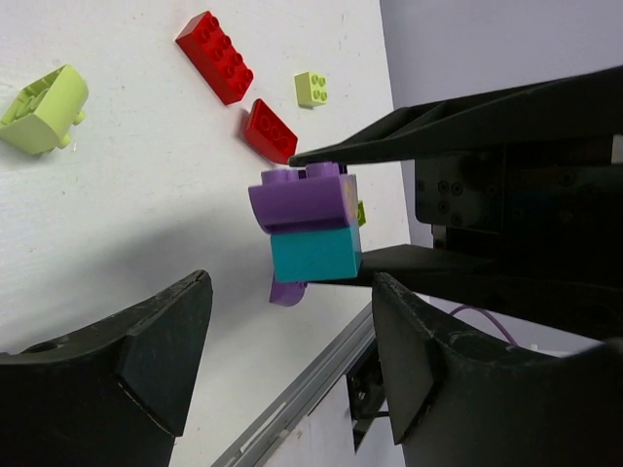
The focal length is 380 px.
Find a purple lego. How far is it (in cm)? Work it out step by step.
Location: (293, 201)
Endpoints: (300, 170), (306, 230)
Size in pixels = sqrt((306 - 300)**2 + (230 - 170)**2) = 60 px
Real size ~ 2.2 cm
Distance from the camera = focal length * real size / size in pixels = 380 * 2.2 / 60 = 13.9 cm
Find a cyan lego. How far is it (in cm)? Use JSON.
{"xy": [316, 255], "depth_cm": 14.4}
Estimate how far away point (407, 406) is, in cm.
9.5
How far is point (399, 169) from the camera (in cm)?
70.4
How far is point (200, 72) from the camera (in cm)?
30.7
